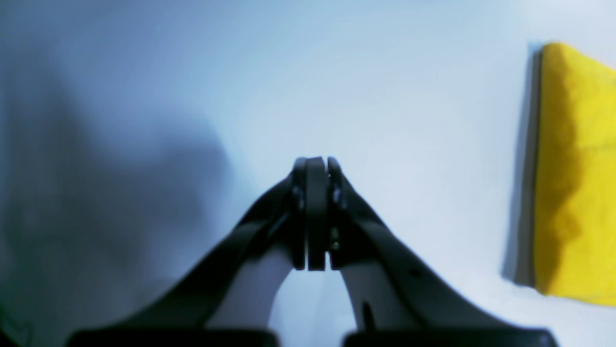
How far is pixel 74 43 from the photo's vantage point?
10.18 inches

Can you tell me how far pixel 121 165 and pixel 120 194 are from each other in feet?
0.082

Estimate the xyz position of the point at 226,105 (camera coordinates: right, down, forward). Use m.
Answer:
(-0.074, -0.061, 0.225)

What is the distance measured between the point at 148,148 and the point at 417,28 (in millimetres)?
255

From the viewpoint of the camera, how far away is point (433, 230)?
0.612ft

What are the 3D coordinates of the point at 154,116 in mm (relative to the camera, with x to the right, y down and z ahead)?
(-140, -52, 229)

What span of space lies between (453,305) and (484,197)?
0.551ft

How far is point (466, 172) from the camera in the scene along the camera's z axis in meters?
0.195

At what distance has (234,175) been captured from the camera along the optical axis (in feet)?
0.688

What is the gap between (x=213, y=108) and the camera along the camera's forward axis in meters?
0.226

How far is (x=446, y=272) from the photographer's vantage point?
0.179 meters

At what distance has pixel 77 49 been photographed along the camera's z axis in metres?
0.257

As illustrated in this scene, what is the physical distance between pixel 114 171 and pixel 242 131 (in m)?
0.115

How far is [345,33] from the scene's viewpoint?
9.14 inches

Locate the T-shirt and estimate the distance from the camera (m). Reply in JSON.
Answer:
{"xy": [575, 169], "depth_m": 0.182}
